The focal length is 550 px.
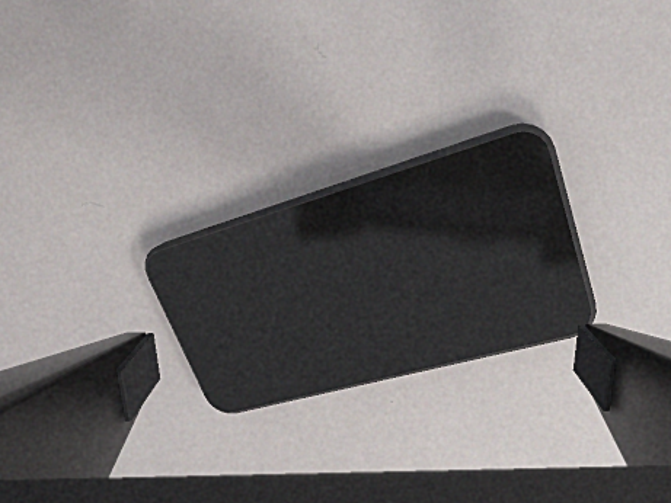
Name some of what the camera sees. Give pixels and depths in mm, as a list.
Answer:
- phone (380, 275): 186 mm

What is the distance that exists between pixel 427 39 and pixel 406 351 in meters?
0.10

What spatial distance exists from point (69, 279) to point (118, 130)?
67 millimetres

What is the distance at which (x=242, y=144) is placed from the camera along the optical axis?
0.19 m

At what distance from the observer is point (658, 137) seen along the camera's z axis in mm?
160

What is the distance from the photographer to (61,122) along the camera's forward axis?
20.8 cm

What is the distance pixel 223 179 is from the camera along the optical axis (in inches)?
7.84

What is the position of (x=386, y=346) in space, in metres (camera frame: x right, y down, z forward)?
(0.018, 0.034, 0.193)

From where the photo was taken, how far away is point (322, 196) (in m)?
0.18

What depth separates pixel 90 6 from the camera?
0.19 metres

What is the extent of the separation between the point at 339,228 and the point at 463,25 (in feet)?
0.24

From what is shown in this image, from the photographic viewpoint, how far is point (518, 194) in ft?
0.55

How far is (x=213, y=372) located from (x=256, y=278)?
0.04 meters

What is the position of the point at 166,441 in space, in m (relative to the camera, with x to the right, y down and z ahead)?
(-0.072, 0.082, 0.242)

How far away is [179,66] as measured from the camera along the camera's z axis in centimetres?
19.1
